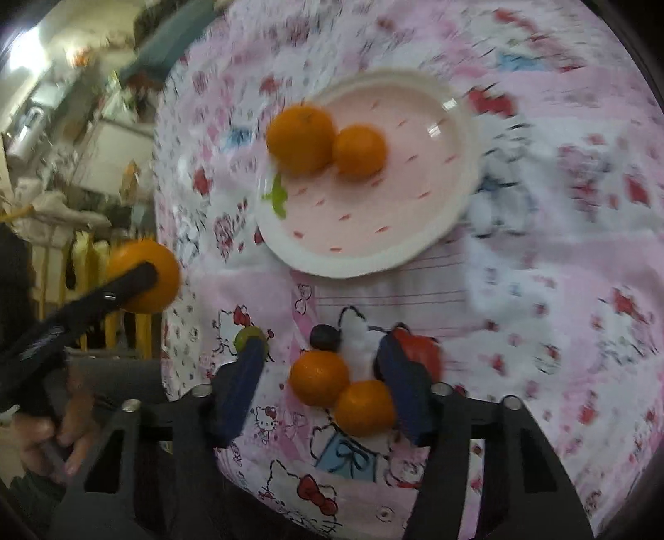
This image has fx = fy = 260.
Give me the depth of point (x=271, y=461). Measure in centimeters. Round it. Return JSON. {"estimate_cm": 19}
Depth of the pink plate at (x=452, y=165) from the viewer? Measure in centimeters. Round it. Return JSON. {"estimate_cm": 15}
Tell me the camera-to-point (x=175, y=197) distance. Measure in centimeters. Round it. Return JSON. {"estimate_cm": 32}
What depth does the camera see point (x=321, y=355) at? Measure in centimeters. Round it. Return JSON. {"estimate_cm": 17}
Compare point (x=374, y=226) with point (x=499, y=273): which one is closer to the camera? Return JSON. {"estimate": "point (x=499, y=273)"}
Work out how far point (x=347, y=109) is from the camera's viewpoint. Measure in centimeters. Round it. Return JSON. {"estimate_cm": 21}
